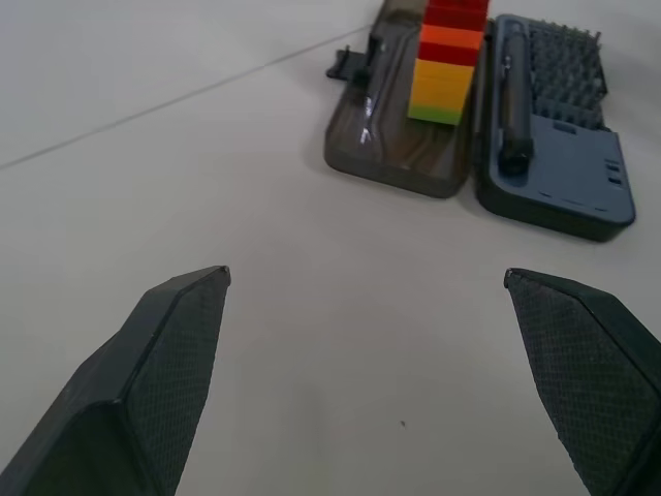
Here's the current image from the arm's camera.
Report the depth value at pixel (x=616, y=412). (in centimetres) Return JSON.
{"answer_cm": 6.4}

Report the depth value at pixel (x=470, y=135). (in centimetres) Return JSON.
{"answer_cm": 24.7}

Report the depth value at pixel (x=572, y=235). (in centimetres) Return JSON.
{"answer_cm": 22.3}

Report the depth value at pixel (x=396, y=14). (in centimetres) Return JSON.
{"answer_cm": 33.0}

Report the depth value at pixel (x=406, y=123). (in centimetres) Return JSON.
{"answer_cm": 25.5}

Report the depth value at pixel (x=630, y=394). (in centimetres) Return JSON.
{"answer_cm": 6.1}

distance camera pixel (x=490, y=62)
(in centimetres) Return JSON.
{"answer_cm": 29.1}

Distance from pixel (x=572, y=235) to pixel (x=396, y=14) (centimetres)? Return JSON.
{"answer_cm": 22.8}

